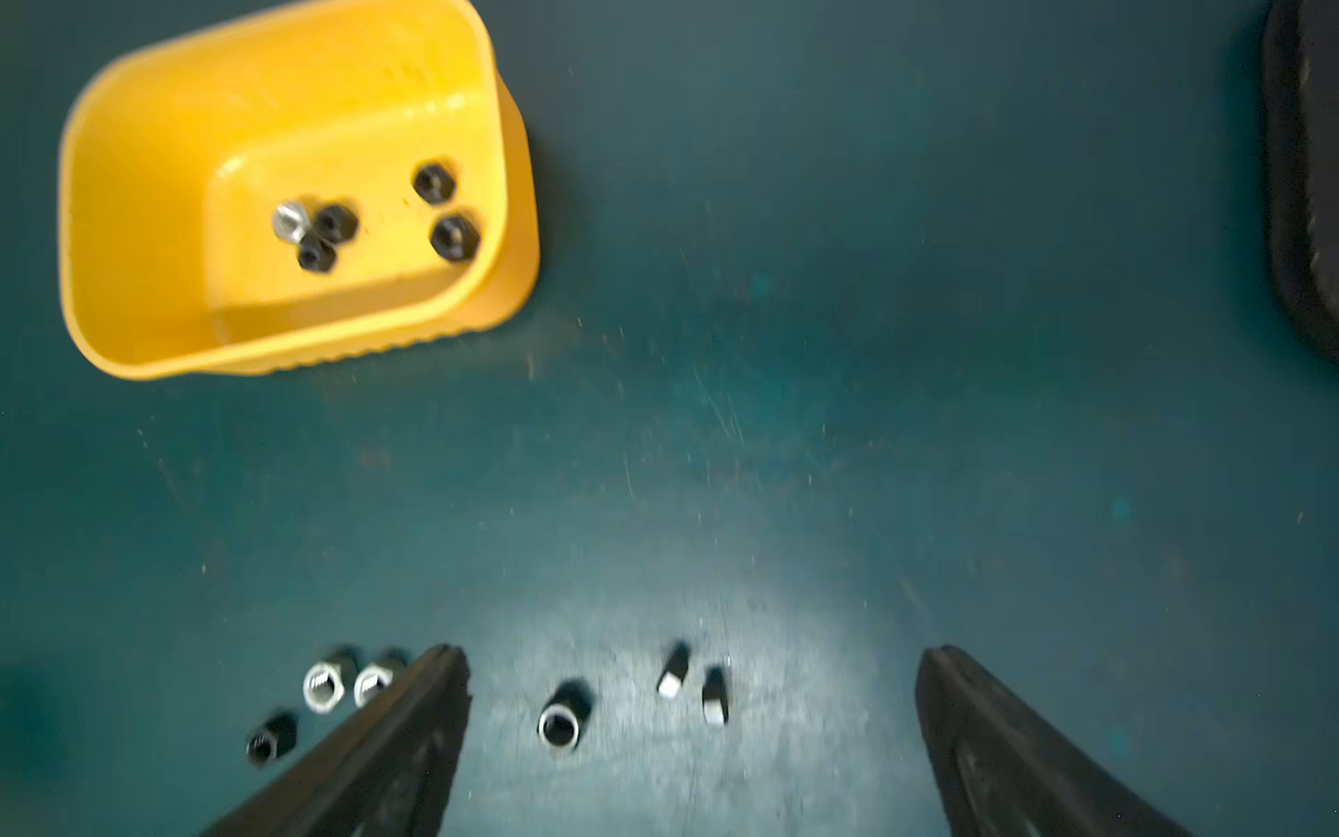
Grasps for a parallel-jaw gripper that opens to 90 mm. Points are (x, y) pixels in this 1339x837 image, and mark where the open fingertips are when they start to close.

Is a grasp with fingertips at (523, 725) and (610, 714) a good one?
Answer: Yes

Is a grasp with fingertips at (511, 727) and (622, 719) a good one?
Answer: Yes

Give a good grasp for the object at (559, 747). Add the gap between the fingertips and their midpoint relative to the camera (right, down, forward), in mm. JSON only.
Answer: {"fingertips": [[529, 726], [605, 723]], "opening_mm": 43, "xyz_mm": [-62, 158, 253]}

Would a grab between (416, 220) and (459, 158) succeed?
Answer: Yes

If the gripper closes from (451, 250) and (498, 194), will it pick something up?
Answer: No

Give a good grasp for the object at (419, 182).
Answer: [[414, 216], [459, 160]]

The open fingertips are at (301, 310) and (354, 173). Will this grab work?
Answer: Yes

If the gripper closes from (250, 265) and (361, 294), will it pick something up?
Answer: No

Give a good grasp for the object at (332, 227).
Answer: [[264, 221], [374, 252]]

